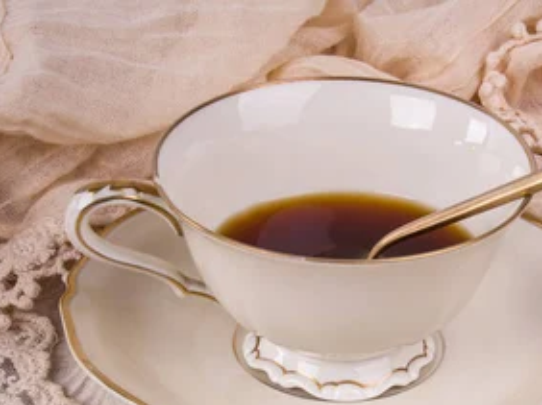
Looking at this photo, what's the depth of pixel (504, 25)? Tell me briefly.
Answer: Maybe 68.1 cm.
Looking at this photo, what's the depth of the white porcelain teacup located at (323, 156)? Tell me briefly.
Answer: Maybe 62.1 cm.
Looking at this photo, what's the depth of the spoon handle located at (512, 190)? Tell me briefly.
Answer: Maybe 57.1 cm.
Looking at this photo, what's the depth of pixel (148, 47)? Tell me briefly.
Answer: Maybe 64.3 cm.
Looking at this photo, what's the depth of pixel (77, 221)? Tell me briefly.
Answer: Maybe 57.4 cm.
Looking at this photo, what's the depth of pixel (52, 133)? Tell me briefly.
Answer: Maybe 63.3 cm.
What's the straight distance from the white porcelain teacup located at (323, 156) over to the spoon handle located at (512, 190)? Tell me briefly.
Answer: Around 7.6 cm.
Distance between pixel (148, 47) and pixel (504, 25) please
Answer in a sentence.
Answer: I'd say 11.7 cm.
